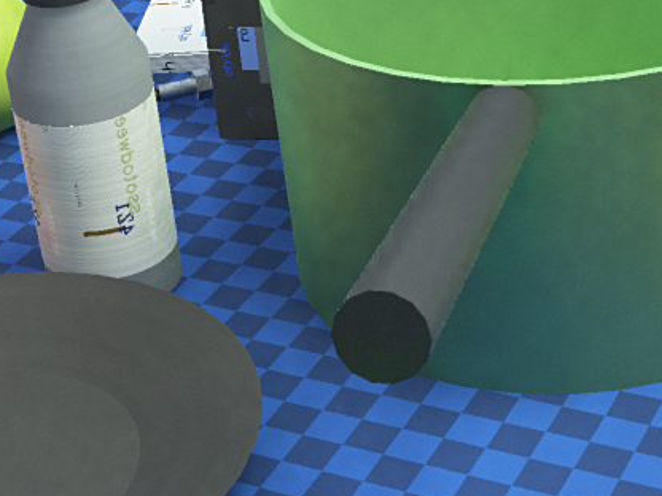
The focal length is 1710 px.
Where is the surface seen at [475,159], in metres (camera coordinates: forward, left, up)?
(0.446, -0.037, 0.023)

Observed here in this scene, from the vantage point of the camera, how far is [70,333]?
0.608 metres

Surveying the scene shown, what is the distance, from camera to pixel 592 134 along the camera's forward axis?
1.695 ft

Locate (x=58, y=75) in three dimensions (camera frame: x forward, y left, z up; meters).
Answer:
(0.590, 0.095, 0.060)

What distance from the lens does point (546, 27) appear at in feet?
2.324

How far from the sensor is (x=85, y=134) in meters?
0.598

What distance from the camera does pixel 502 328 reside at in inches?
21.99

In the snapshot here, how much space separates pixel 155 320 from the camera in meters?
0.600

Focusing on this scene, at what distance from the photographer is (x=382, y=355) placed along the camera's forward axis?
36.5cm

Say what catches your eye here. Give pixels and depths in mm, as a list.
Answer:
- pot (613, 166): 523 mm
- bottle (89, 124): 597 mm

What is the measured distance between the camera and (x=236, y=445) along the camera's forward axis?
52.9 cm
